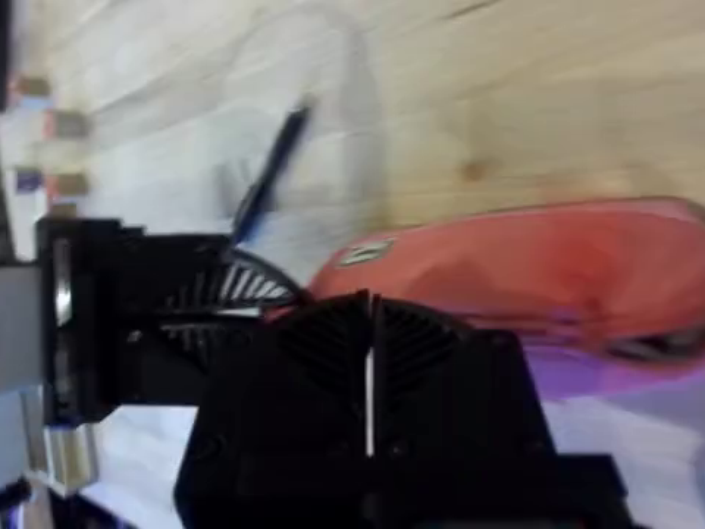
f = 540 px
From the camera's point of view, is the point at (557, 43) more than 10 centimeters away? Yep.
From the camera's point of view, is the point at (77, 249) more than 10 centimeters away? Yep.
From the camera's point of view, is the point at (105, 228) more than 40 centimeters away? Nope.
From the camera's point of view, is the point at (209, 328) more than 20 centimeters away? Yep.
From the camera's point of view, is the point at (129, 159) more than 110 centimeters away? Nope.
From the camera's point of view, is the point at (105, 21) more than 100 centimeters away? Nope.
